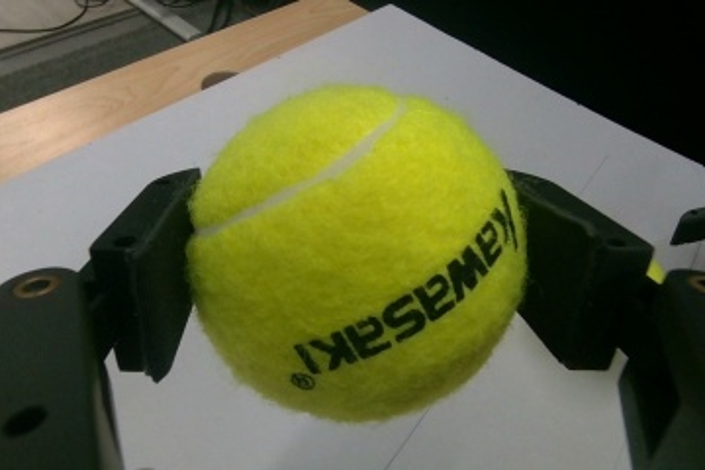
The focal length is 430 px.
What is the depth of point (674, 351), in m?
0.063
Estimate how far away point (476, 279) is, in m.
0.078
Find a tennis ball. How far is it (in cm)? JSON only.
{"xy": [357, 249], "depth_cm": 7.3}
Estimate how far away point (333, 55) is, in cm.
44.0
